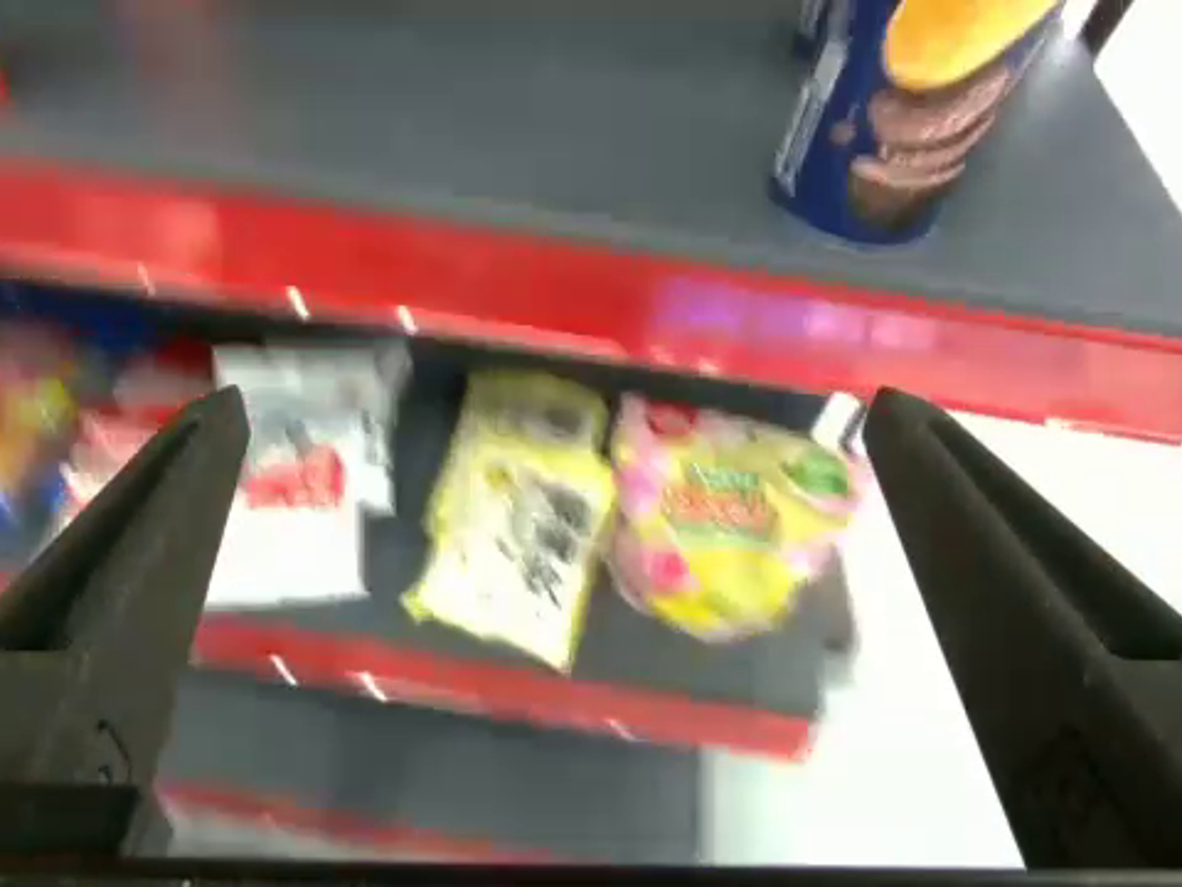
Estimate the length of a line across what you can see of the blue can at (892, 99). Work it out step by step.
Real size ≈ 5.8 cm
Endpoints: (814, 72), (986, 132)
Apparent size = sqrt((986 - 814)^2 + (132 - 72)^2) = 182 px
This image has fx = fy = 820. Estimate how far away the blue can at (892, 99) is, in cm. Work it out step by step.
Distance from the camera = focal length * real size / apparent size = 820 * 5.8 / 182 = 26.1 cm
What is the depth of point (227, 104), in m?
0.350
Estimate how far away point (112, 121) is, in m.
0.335
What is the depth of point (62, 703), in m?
0.074
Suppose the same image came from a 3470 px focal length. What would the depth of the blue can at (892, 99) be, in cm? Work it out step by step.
Distance from the camera = focal length * real size / apparent size = 3470 * 5.8 / 182 = 110.6 cm
